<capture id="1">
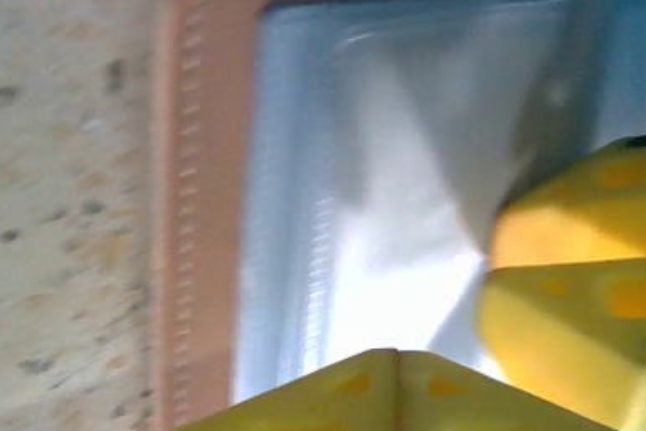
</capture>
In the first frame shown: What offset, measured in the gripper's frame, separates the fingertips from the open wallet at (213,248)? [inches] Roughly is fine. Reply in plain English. 1 in to the left, 1 in up and 0 in forward from the fingertips.
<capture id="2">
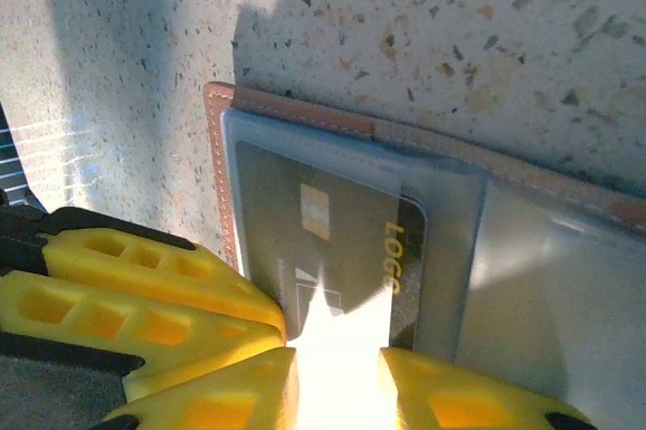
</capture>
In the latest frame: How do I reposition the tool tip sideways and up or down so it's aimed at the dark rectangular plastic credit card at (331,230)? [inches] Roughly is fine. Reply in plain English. 0 in to the left and 1 in up to line up with the dark rectangular plastic credit card at (331,230).
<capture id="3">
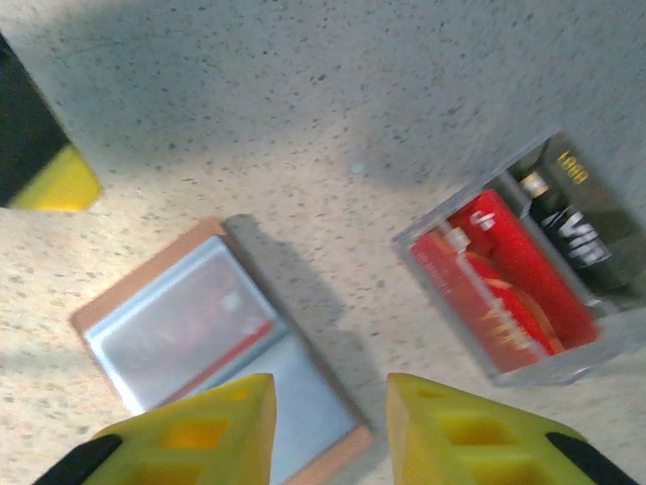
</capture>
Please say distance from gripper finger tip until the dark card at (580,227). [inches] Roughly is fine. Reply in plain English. It measures 6 in.
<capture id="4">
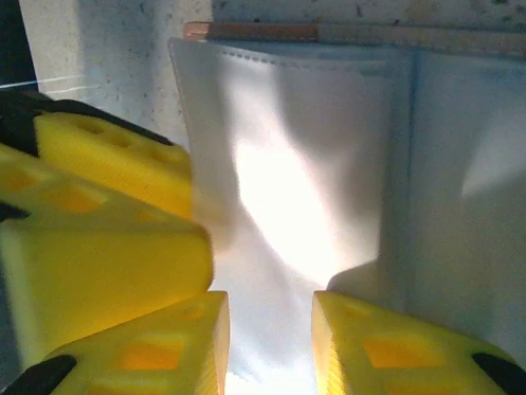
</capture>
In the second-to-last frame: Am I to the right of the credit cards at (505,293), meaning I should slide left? no
